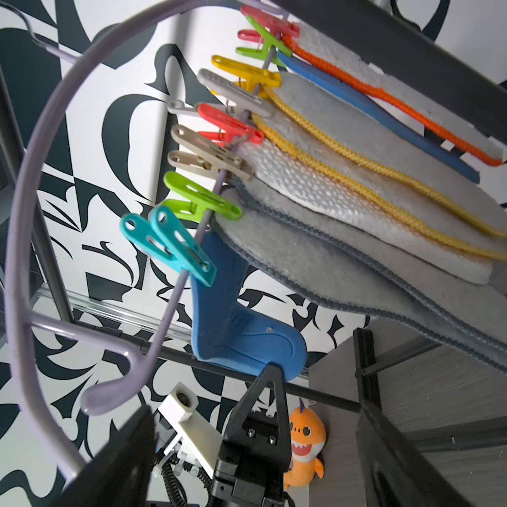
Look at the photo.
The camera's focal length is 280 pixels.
Check the wrist cam and decide if the hand goes up or down to aim at the dimpled white insole at (283, 173). Tell me briefly.
Answer: Up, in the camera frame.
Checking: how far is the dimpled white insole at (283, 173) from my camera right now? Tell me briefly.
Answer: Maybe 0.193 m.
Does the dimpled white insole at (283, 173) lie left or right of the jaws? Tell me briefly.
Answer: right
